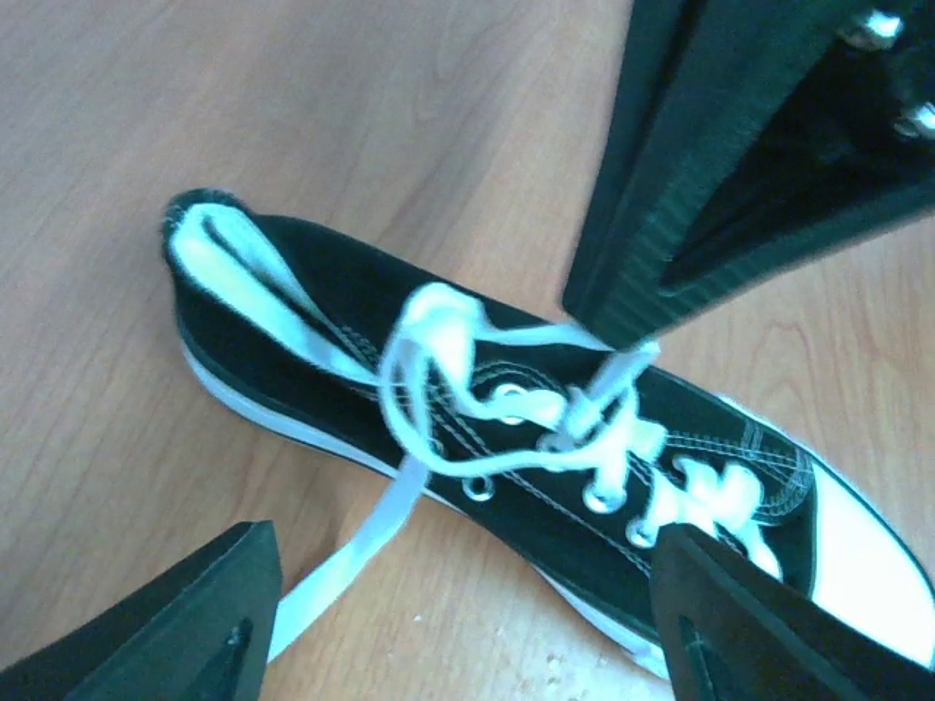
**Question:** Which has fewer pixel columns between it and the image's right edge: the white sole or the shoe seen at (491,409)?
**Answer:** the white sole

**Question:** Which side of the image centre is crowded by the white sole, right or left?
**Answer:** right

